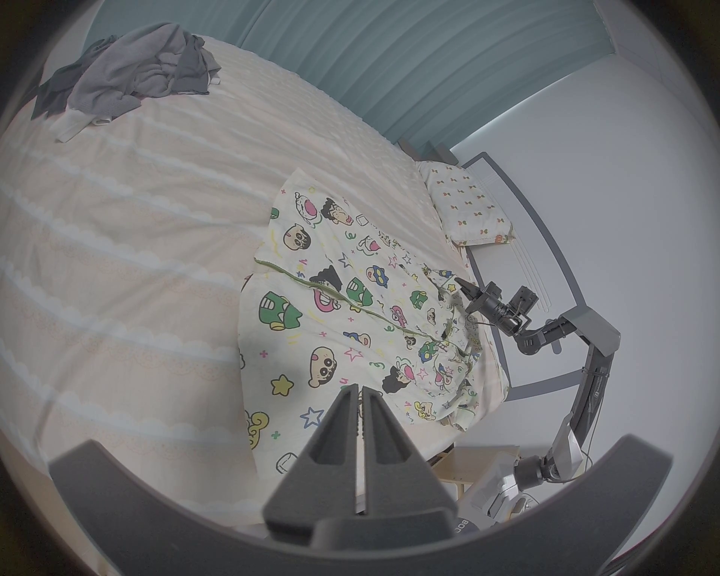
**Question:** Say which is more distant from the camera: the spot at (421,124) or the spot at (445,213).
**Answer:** The spot at (421,124)

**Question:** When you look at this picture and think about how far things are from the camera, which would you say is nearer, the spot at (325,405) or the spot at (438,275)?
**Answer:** The spot at (325,405)

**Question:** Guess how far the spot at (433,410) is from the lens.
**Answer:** 11.6 inches

